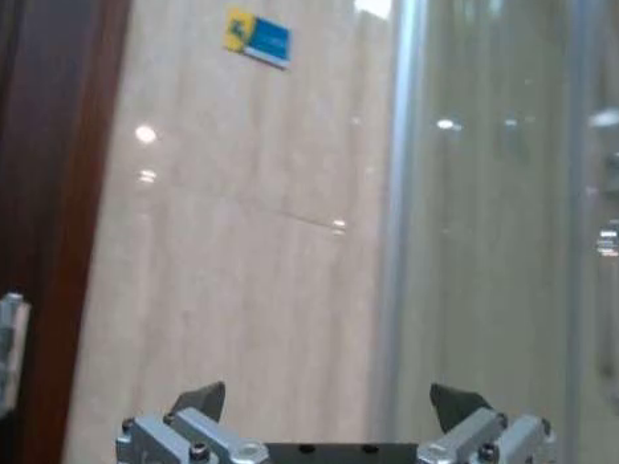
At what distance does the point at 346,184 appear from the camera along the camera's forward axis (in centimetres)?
86.6

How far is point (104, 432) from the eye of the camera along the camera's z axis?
670 millimetres

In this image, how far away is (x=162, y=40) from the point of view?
78.3 centimetres

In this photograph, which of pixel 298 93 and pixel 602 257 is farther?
pixel 298 93

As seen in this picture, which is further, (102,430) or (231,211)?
(231,211)

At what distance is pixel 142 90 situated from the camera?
0.758m

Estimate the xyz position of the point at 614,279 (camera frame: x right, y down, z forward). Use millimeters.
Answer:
(348, 40, 489)

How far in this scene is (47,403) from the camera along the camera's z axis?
62.7cm

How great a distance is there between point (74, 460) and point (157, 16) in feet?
1.897

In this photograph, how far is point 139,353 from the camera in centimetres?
70.2

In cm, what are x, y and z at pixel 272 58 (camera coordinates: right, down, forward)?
(-7.1, -25.2, 84.4)

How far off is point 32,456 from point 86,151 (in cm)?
35.6

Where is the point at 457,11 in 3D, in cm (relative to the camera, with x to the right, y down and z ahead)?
(32.2, -35.9, 94.6)

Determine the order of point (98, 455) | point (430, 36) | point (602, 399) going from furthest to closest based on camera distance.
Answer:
point (430, 36)
point (98, 455)
point (602, 399)

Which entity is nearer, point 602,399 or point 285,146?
point 602,399

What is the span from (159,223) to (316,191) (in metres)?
0.293

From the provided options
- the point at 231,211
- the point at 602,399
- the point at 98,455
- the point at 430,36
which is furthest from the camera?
the point at 430,36

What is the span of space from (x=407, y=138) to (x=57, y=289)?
67.0 centimetres

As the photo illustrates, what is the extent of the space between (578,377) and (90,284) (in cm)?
69.6

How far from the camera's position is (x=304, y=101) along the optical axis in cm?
85.9

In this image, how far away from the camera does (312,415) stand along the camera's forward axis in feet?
2.572

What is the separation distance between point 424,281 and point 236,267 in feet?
1.161

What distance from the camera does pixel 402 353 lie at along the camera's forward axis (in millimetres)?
811
